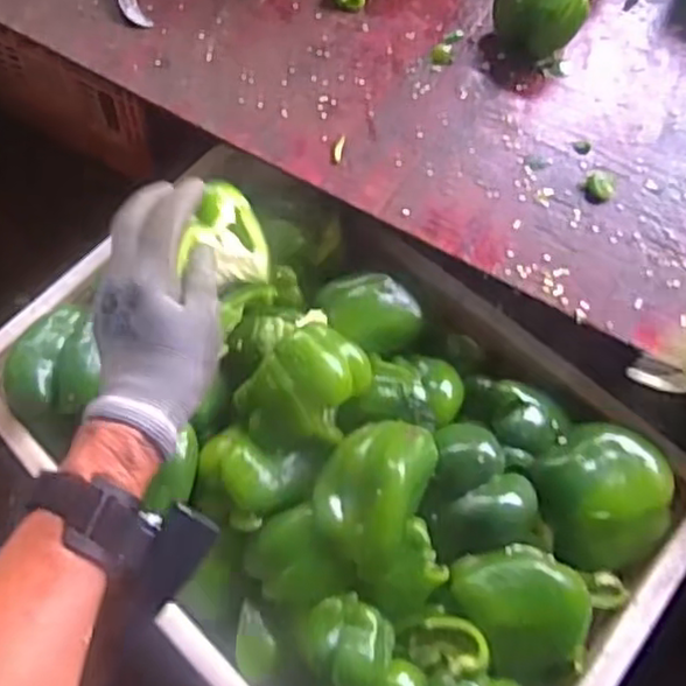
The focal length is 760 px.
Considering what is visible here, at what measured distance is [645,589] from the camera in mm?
630

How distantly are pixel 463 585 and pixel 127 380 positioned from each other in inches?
12.06

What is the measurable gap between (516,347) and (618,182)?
0.165m

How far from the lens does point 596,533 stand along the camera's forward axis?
62.8cm

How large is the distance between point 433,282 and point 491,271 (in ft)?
0.245

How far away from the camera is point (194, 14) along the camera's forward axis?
28.47 inches

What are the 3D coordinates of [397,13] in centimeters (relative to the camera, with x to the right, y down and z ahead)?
(5.4, -33.6, 74.3)

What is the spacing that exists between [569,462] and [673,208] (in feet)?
0.772

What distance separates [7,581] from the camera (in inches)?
13.91

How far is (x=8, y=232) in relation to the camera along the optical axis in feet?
3.212

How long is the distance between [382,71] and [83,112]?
1.429 feet

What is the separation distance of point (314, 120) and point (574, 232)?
0.240m

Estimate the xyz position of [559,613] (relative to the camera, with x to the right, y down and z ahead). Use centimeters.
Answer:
(14.0, 17.6, 59.8)

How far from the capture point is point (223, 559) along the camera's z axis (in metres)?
0.606

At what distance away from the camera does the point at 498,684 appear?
592 mm

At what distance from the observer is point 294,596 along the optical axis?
1.937 feet

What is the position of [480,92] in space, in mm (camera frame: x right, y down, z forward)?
(125, -238, 712)

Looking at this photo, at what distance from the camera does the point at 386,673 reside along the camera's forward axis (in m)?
0.565
